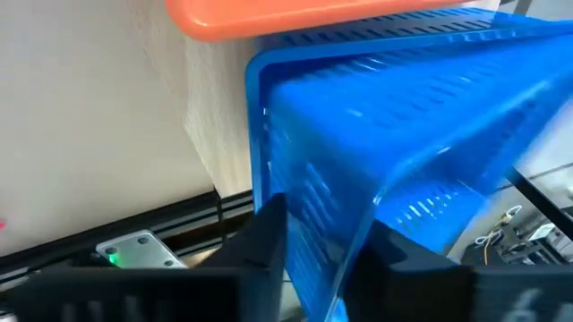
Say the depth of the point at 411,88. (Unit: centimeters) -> I'd say 8.9 centimeters.
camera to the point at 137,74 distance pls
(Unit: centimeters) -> I'd say 19.4 centimeters.
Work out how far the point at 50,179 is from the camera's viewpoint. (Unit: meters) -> Around 0.233 meters.
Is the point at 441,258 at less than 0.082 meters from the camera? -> Yes.
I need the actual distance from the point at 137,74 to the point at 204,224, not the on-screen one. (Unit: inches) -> It's about 6.5 inches.
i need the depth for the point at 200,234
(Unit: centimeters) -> Around 31.0 centimeters.
